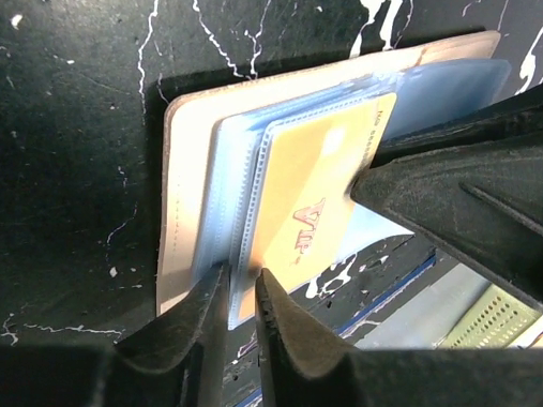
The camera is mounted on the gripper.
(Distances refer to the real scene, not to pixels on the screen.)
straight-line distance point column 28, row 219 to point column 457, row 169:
13 cm
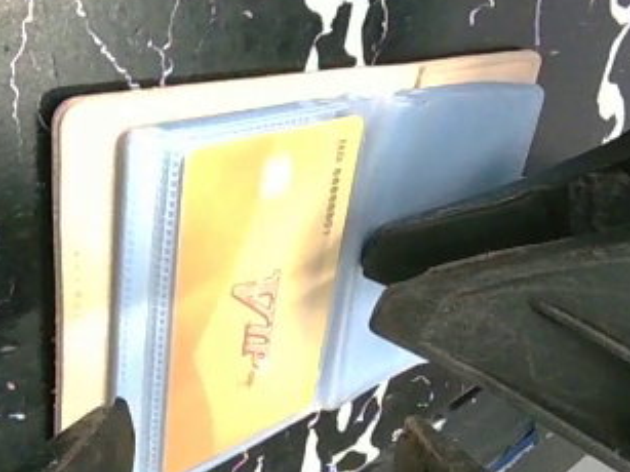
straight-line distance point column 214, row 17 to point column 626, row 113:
21 cm
